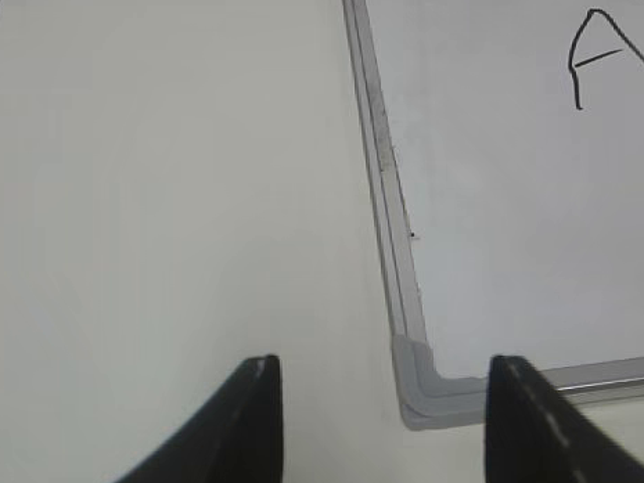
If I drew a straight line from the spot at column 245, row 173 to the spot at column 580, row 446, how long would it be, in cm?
Roughly 40.0cm in a straight line.
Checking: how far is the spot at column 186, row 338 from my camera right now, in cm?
39.9cm.
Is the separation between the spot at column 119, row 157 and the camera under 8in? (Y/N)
N
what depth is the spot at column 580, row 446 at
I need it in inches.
3.3in, roughly.
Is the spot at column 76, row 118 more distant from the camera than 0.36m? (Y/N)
Y
